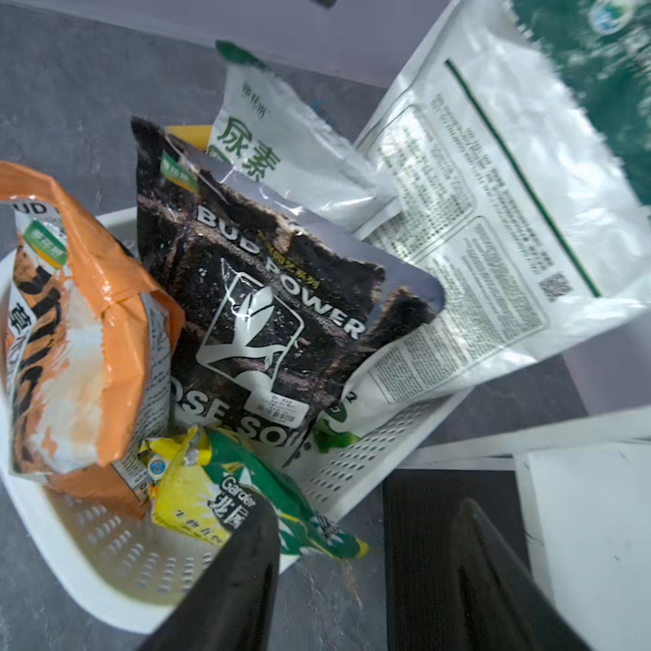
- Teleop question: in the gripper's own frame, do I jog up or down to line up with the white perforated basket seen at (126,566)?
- Down.
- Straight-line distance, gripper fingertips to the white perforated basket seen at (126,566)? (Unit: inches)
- 7.6 inches.
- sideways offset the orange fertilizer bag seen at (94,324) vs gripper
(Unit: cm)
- Left: 11.6 centimeters.
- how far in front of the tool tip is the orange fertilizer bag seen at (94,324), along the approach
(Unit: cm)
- 7.5 centimeters.
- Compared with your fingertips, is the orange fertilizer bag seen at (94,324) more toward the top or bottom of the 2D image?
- Top.
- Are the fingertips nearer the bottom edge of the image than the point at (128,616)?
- No.
